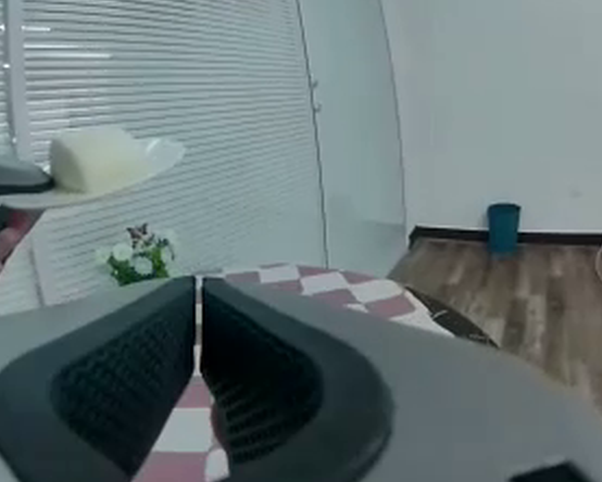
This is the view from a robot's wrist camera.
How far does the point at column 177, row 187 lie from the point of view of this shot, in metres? 0.825 m
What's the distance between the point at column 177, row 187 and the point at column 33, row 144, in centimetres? 38.9 cm
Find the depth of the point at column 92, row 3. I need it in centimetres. 50.5 cm
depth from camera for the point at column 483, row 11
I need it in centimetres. 175.4 cm
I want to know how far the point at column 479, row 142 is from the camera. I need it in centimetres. 212.6 cm
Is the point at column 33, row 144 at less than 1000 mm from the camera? yep
